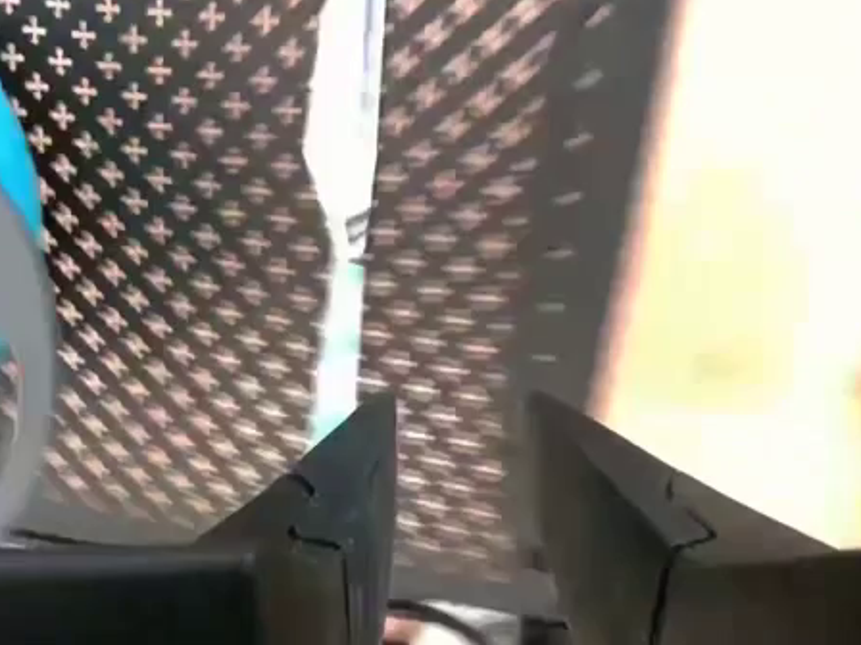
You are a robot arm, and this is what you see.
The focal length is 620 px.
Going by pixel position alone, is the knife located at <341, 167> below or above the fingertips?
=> The knife located at <341, 167> appears above the fingertips in the picture.
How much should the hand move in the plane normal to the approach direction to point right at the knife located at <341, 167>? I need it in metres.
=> Move 0.027 metres to the left and 0.032 metres up.
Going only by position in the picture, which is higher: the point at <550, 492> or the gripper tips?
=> The gripper tips are higher in the picture.
